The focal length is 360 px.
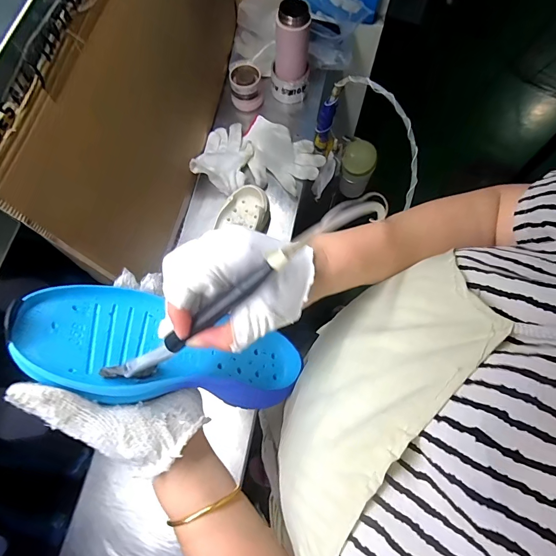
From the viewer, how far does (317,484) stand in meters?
0.219

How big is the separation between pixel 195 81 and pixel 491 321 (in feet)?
2.456

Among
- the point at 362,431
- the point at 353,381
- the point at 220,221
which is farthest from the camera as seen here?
the point at 220,221

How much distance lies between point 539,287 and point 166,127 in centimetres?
81.5

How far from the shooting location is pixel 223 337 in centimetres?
25.3

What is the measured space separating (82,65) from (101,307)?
59.8 cm

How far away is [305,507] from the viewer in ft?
0.723

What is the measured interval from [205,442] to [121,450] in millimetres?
75

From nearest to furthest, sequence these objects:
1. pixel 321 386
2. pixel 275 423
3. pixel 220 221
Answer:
pixel 321 386 < pixel 275 423 < pixel 220 221

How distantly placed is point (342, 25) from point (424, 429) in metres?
0.994

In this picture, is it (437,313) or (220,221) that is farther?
(220,221)

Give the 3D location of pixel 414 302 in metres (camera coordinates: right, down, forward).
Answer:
(0.097, 0.017, 0.257)

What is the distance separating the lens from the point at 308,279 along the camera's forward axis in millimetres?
265

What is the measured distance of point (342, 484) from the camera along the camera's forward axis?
0.208 m

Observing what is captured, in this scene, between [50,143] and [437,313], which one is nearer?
[437,313]

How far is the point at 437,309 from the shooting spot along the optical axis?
23.5 centimetres

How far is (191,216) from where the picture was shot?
72.2cm

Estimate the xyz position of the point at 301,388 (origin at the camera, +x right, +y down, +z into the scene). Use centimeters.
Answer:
(2.0, 9.3, 30.7)

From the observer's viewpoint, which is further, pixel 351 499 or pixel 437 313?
pixel 437 313

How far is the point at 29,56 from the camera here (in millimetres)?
313

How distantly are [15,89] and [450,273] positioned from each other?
14.76 inches

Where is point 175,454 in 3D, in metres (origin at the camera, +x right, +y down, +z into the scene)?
(-0.076, 0.131, 0.271)

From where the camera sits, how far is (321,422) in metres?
0.246
